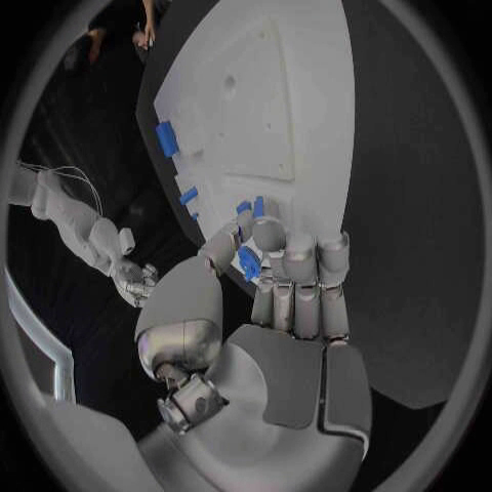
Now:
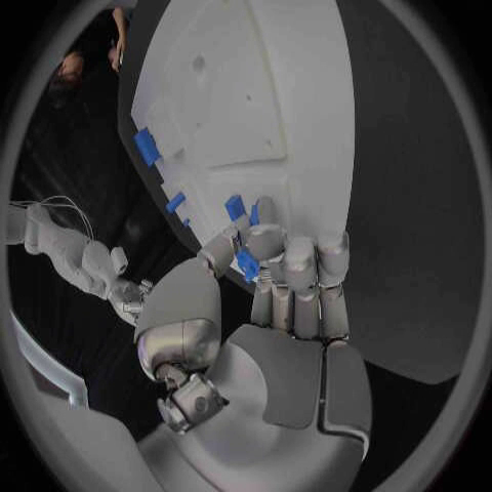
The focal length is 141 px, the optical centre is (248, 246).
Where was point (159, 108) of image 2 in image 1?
[184, 108]
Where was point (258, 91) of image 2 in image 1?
[277, 121]
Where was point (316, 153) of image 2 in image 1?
[318, 181]
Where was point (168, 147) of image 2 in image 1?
[188, 145]
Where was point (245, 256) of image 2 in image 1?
[246, 256]
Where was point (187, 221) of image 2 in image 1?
[195, 215]
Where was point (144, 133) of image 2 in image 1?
[165, 126]
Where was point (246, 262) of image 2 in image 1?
[247, 262]
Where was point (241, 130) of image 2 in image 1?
[258, 149]
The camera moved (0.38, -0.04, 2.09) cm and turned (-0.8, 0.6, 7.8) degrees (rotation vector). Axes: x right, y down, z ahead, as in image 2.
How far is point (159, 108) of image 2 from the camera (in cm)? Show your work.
In image 1: (184, 108)
Lens distortion: too large to triangulate
Depth ≈ 12.5 cm
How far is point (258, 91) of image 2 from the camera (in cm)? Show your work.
In image 1: (277, 121)
Lens distortion: too large to triangulate
Depth ≈ 7.1 cm
